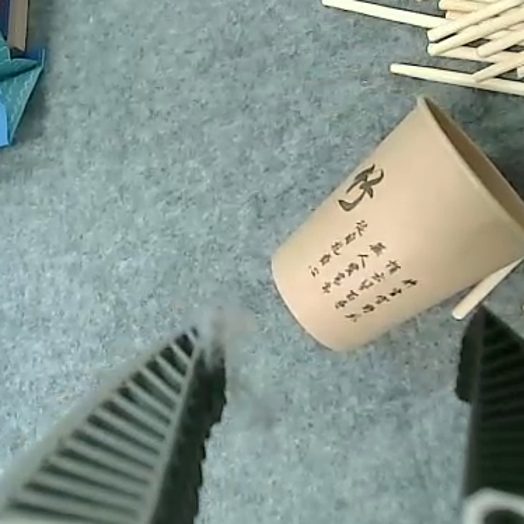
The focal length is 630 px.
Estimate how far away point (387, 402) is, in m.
0.271
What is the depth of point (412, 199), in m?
0.216
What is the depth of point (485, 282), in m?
0.257
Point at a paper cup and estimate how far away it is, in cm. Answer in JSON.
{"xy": [425, 219], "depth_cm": 21.4}
